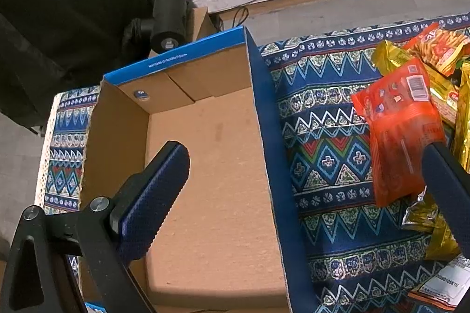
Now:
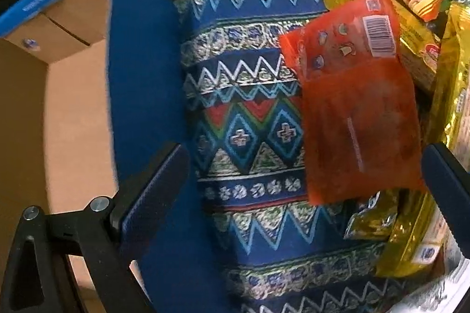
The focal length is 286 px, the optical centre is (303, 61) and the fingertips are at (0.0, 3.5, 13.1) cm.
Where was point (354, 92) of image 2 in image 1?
[404, 124]
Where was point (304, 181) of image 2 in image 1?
[372, 190]
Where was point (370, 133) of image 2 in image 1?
[415, 149]
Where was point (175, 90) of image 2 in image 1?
[278, 134]
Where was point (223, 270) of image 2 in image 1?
[310, 261]
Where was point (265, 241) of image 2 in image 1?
[345, 233]
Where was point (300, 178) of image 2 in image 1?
[369, 188]
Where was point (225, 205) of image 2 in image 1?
[316, 209]
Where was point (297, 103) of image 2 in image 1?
[365, 139]
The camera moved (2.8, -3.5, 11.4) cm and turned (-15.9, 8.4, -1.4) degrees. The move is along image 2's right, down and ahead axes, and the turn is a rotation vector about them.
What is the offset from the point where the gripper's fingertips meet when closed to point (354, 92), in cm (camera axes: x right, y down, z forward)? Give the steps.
In image 1: (404, 124)
Lens distortion: too large to triangulate
Depth by eye ≈ 18.9 cm
Right of the camera = (x - centre x) × depth / focal length = (354 - 303) × 18.9 / 286 = 3.4 cm
Down from the camera = (y - centre y) × depth / focal length = (92 - 61) × 18.9 / 286 = 2.0 cm
From the fingertips = (right, down, depth) - fingertips = (3.4, 2.0, 18.9) - (0.0, 3.5, 13.1) = (3.4, -1.5, 5.8) cm
Is that point where the fingertips would close? no
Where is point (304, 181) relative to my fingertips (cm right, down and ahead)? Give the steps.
In image 1: (372, 190)
Lens distortion: too large to triangulate
Depth by eye ≈ 21.0 cm
Right of the camera ≈ 0.1 cm
Down from the camera ≈ 9.4 cm
From the fingertips = (right, down, depth) - fingertips = (0.1, 9.4, 21.0) - (0.0, 3.5, 13.1) = (0.1, 5.9, 7.9) cm
Is that point where the fingertips would close? no
